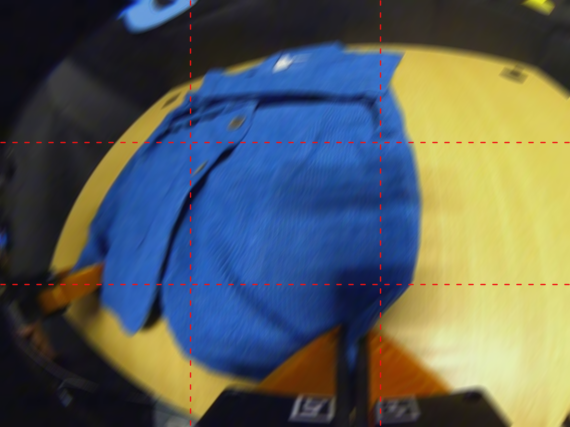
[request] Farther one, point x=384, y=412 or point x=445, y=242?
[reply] Point x=445, y=242, I'd say.
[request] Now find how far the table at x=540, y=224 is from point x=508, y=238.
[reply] Approximately 4.2 centimetres.
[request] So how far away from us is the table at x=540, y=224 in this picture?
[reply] Approximately 11.0 centimetres.
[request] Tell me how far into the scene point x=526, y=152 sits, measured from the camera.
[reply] Approximately 14.9 centimetres.
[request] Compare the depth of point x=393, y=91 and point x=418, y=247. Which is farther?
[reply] Point x=393, y=91.
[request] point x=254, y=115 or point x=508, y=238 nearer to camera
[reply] Point x=508, y=238 is closer.
